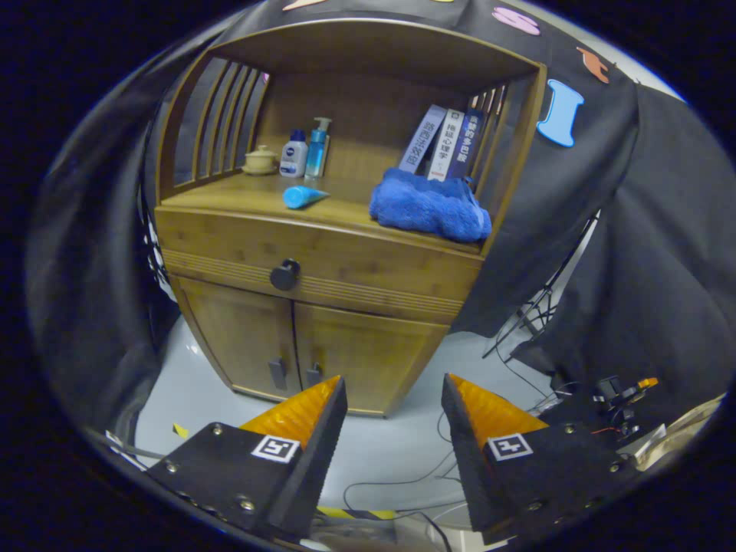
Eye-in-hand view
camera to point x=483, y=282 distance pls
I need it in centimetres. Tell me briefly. Roughly 89.4 cm.
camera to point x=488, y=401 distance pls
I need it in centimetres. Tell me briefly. Roughly 9.6 cm.
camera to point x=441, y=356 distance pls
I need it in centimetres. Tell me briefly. Roughly 103.5 cm.
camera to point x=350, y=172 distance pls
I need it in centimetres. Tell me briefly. Roughly 62.4 cm.
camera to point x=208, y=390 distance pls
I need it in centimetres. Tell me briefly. Roughly 67.9 cm.
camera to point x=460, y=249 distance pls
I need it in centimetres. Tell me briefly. Roughly 33.7 cm.
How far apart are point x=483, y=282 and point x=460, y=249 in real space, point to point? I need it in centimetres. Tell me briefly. About 64.2 cm apart.
